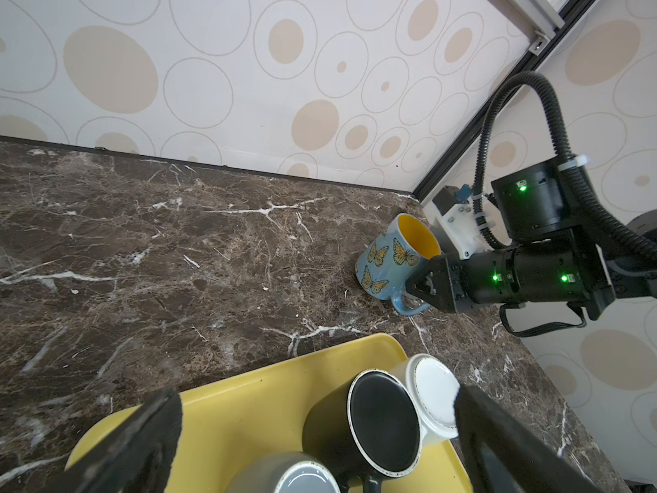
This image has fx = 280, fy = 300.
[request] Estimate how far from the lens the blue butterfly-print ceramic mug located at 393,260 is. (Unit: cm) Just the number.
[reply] 40.5
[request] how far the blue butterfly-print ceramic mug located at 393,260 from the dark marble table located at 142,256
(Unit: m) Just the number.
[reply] 0.333
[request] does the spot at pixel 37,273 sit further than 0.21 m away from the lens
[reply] Yes
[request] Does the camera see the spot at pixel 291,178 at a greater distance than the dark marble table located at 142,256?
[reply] Yes
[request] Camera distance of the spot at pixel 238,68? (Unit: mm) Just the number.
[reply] 434
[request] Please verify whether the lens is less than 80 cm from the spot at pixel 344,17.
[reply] Yes
